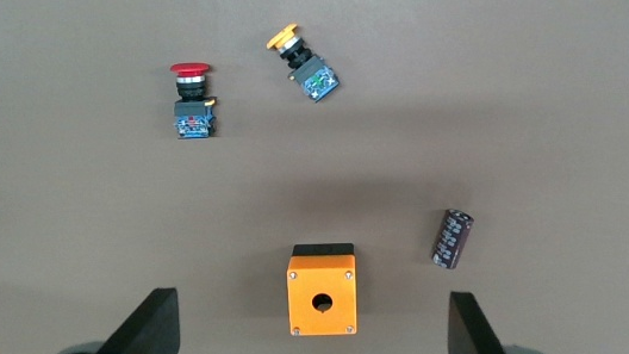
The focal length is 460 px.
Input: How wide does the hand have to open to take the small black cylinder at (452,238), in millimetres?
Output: Somewhere near 32 mm.
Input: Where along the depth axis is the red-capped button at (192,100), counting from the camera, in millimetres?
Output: Somewhere near 491 mm.
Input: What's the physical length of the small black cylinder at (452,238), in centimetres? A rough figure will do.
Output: It's 7 cm long.
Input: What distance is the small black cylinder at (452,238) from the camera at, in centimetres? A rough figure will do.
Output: Looks like 52 cm.
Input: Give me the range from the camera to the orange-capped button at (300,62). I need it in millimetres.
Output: 477 mm from the camera.
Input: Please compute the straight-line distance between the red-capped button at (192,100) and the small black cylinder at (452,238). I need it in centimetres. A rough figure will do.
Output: Best guess: 32 cm.
